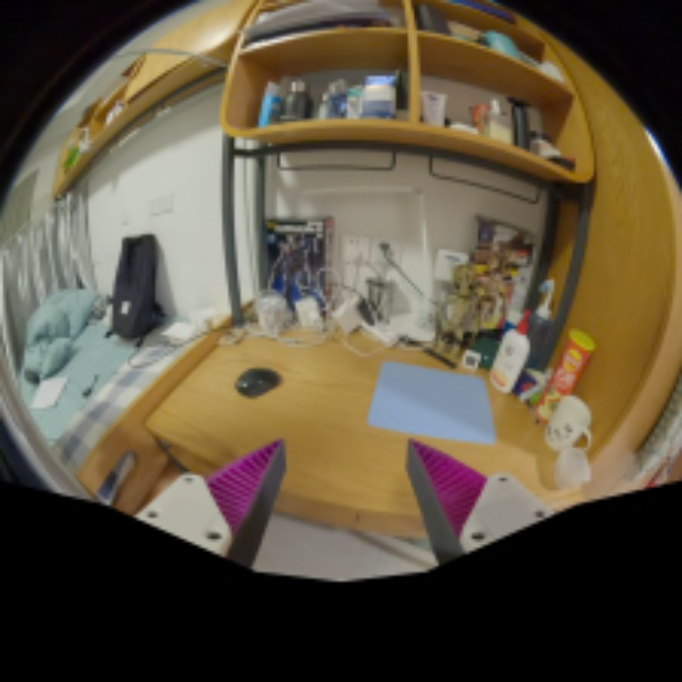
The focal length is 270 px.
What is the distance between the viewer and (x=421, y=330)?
755 millimetres

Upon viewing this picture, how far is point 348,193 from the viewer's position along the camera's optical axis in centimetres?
70.2

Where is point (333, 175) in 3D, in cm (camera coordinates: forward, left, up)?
(68.0, 2.4, 48.8)

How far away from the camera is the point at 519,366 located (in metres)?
0.500

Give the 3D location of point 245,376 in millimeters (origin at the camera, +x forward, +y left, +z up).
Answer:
(536, 204, -76)

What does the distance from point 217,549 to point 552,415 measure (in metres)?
0.608

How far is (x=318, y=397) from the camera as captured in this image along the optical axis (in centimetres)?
54.0

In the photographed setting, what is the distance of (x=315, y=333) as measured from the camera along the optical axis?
0.760 metres

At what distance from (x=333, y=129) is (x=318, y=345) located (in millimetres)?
533

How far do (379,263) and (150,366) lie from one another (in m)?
0.750

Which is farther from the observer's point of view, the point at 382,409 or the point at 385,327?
the point at 385,327

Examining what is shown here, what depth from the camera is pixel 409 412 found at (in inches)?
19.98

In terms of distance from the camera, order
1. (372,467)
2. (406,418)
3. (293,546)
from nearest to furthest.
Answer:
1. (372,467)
2. (406,418)
3. (293,546)

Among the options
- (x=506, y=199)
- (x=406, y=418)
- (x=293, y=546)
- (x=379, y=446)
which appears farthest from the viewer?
(x=293, y=546)

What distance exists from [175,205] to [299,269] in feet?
2.208

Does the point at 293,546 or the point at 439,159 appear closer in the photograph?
the point at 439,159

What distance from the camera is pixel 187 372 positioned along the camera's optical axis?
1.902ft

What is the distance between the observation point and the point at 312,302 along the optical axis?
780 millimetres

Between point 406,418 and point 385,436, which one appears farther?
point 406,418

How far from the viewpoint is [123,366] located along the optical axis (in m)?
0.633

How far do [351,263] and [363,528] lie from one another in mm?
713

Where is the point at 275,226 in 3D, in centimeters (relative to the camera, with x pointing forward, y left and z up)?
(72.1, 19.5, 33.4)

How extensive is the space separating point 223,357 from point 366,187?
1.913 ft
